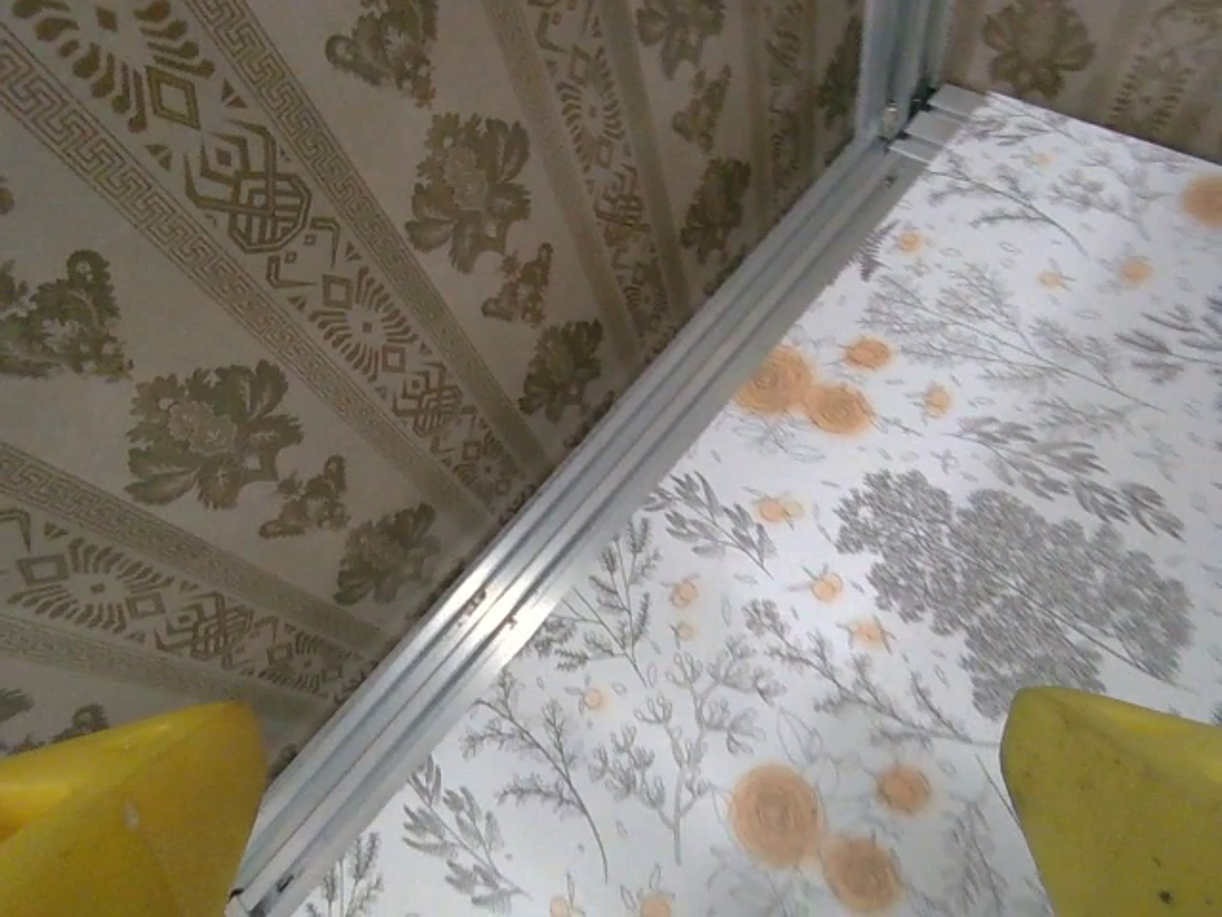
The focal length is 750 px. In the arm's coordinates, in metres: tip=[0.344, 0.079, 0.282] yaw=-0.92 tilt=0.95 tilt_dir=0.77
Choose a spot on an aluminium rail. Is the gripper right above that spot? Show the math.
Aluminium rail: at (573, 535)
Spot straight below the gripper: (731, 817)
Offset right in the image ≈ -0.079 m
Offset up in the image ≈ 0.147 m
Image right, in the arm's axes = (cos(yaw), sin(yaw)) = (cos(-0.92), sin(-0.92)) = (0.606, -0.796)
Image up, in the arm's axes = (-sin(yaw), cos(yaw)) = (0.796, 0.606)
Move = offset right * image right + offset up * image up = -0.079 * (0.606, -0.796) + 0.147 * (0.796, 0.606) = (0.069, 0.152) m
Target = tip + move = (0.344, 0.079) + (0.069, 0.152) = (0.413, 0.231) m
Distance to move = sqrt(0.069^2 + 0.152^2) = 0.167 m
Lined up (within 0.02 m)? 0.167 >= 0.02, so no
